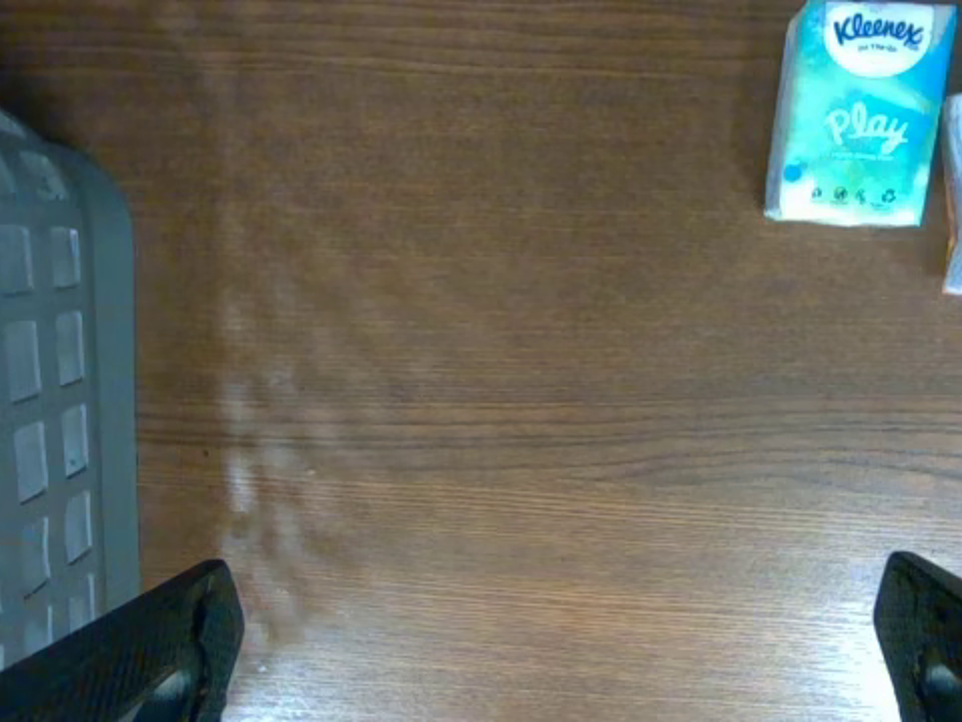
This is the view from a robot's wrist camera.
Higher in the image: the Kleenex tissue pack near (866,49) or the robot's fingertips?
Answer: the Kleenex tissue pack near (866,49)
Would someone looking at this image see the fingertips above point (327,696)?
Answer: yes
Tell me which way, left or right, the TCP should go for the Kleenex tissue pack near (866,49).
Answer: right
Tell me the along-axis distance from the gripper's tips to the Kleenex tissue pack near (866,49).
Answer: 18.0 cm
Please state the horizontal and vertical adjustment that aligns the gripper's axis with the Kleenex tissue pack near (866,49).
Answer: 10.6 cm right, 7.1 cm up
